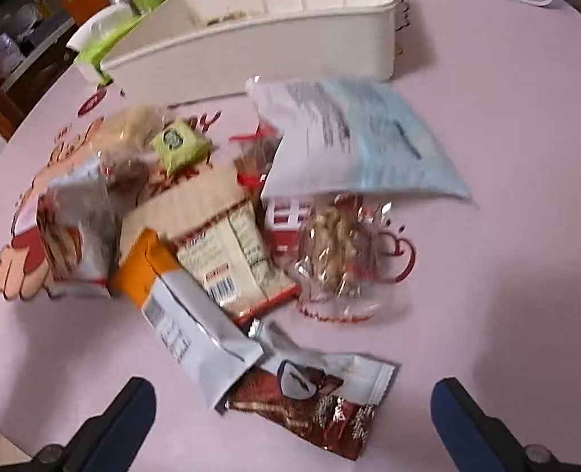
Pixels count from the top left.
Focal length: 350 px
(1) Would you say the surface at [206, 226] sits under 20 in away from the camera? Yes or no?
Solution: yes
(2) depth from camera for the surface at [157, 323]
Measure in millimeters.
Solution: 198 mm
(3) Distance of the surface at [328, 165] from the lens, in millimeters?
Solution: 197 mm
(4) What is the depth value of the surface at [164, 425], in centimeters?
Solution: 18.3 cm
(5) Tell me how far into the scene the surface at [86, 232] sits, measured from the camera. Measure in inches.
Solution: 9.1 in
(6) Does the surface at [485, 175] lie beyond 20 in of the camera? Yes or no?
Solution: no
